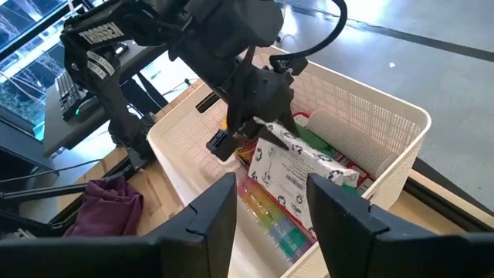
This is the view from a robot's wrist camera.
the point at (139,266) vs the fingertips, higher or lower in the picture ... lower
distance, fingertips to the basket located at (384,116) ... 30.8 cm
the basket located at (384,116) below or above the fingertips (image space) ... above
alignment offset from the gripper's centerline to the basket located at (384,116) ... right by 17.6 cm, down by 4.3 cm
